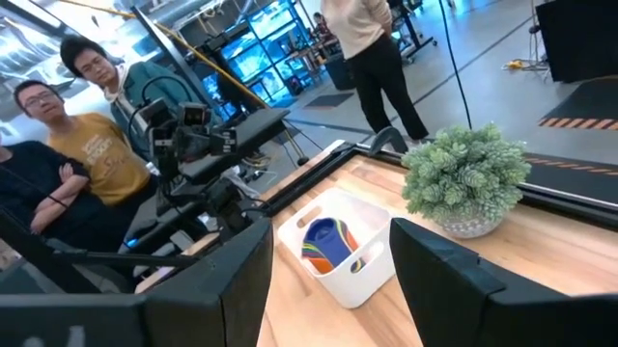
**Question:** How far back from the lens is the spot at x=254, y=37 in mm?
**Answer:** 4916 mm

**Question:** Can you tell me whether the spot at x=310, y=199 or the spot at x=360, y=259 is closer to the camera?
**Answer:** the spot at x=360, y=259

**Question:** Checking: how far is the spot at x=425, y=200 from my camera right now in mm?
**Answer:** 406 mm

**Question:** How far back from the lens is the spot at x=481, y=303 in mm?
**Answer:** 60 mm

